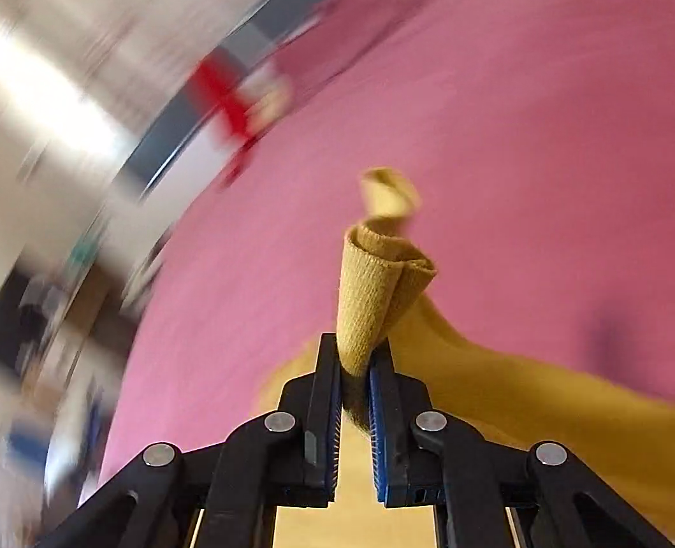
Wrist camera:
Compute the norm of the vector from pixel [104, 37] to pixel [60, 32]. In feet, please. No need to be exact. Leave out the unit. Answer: 1
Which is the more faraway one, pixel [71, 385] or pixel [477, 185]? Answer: pixel [71, 385]
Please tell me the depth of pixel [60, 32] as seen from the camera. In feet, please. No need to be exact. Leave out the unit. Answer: 4
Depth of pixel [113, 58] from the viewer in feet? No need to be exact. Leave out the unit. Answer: 5
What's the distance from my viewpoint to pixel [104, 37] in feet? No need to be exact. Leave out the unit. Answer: 5
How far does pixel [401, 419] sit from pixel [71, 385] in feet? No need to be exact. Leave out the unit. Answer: 7
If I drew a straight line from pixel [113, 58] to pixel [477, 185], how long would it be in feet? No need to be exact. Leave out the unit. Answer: 6
